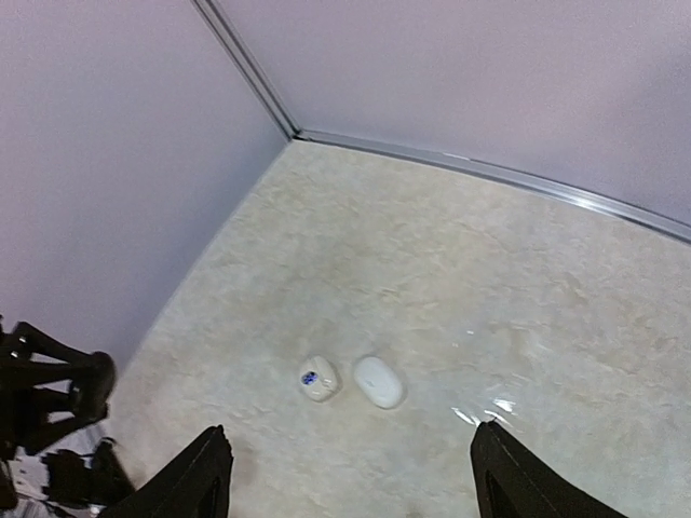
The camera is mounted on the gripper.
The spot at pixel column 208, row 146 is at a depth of 0.659 m.
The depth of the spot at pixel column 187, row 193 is 0.658 m.
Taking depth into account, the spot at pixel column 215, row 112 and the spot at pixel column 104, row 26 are 0.277 m apart.
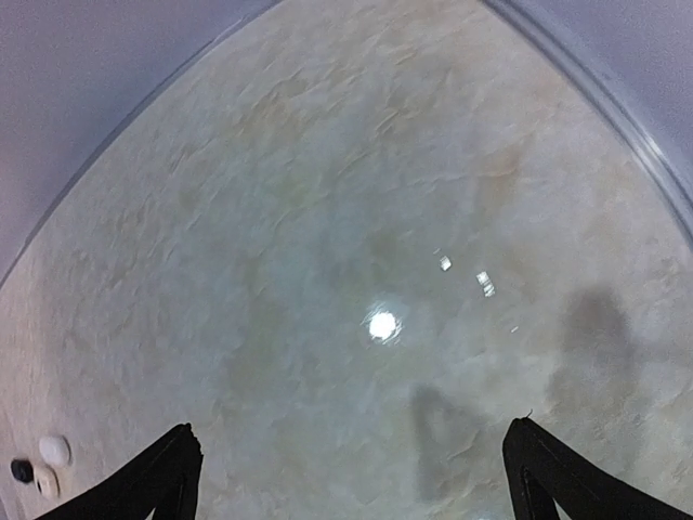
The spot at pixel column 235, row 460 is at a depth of 0.252 m.
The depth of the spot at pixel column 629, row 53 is 0.190 m.
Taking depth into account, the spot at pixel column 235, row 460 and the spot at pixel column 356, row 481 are 0.100 m apart.
